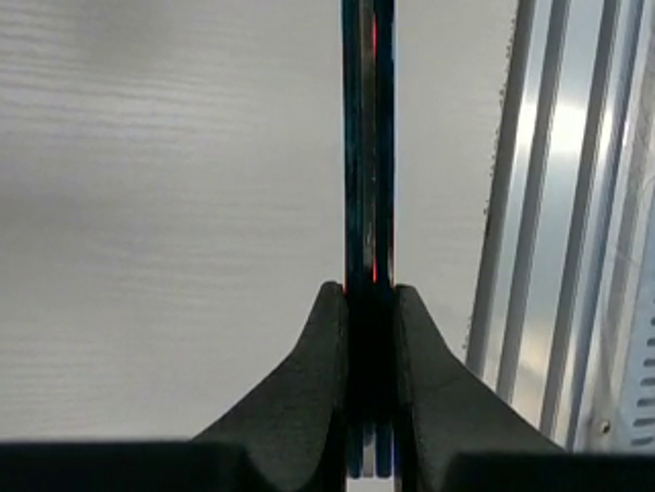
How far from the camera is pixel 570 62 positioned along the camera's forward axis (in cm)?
35.1

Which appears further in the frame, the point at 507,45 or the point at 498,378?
the point at 498,378

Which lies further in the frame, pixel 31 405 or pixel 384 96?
pixel 31 405

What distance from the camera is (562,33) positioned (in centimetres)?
34.5

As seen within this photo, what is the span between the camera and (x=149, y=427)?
300 mm

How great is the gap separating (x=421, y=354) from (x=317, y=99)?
0.673ft

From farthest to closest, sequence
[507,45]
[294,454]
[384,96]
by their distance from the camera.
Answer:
[507,45], [384,96], [294,454]

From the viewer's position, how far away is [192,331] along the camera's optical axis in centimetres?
29.9

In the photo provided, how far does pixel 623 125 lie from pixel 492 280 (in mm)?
100

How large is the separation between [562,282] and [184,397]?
0.595 feet

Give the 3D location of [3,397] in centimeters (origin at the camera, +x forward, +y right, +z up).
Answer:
(27.5, -10.7, -5.0)

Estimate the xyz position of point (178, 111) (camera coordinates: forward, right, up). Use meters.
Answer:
(0.281, -0.051, 0.047)

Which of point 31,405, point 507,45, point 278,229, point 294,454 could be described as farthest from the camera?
point 507,45

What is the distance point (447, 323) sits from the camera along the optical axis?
0.349 meters

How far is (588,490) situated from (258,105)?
26.9 cm

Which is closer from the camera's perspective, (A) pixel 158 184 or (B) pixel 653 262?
(A) pixel 158 184

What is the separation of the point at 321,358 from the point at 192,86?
192mm

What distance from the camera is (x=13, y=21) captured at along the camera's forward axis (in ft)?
0.830

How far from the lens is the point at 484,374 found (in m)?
0.363

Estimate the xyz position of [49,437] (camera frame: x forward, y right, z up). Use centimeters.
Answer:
(28.5, -9.5, -6.6)

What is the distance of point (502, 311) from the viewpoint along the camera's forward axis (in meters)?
0.360

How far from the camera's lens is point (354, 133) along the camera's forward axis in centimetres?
12.9

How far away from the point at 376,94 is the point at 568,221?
0.264 meters
